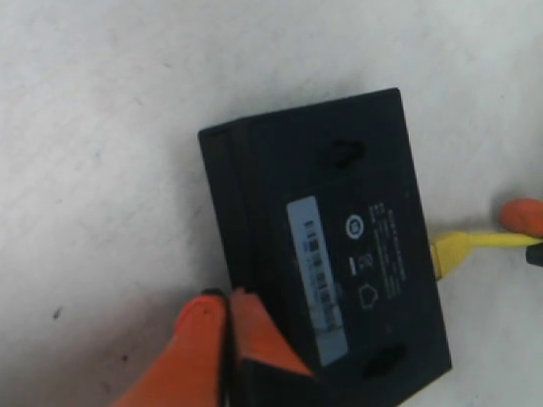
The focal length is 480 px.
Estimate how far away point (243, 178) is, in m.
0.12
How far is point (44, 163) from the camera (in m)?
0.11
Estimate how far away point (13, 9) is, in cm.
10.7
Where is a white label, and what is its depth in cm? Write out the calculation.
Position in the image: (307, 231)
Opposite edges: (300, 199), (335, 360)
Apparent size = sqrt((335 - 300)^2 + (360 - 199)^2) = 165 px
Actual size ≈ 4.0 cm
Distance from the camera = focal length * actual size / apparent size = 480 * 4.0 / 165 = 11.6 cm
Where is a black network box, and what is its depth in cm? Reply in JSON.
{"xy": [313, 187], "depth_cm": 11.9}
